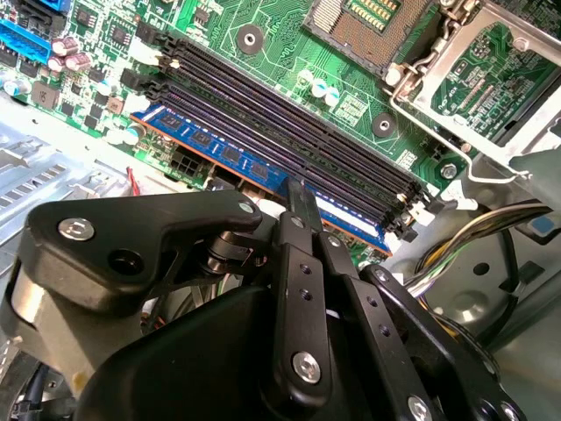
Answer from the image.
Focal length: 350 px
How far off is the outermost motherboard located at [289, 52] from the point at [229, 33] (centimetres)? Round it.

Around 3 centimeters, point to point.

Say whether the outermost motherboard located at [289, 52] is located less than 10 centimeters from the camera that shot this.

no

What's the depth to the point at [329, 188] (centimetres)? Round it.

Depth: 18 centimeters.

Give the depth of the point at [63, 128] relative to the camera. Answer in centimetres. Round it.

It's roughly 19 centimeters from the lens.

What's the z-distance of the point at [85, 227] from the camera (centimetres)? Round it.

Close to 7 centimeters.

How far into the scene is the point at [229, 33], counting from the camera (centimetres)? Round it.

Estimated at 15 centimeters.

How far off is the point at [377, 353] from whoever took this picture (centimetres)? Round it.

The depth is 7 centimeters.

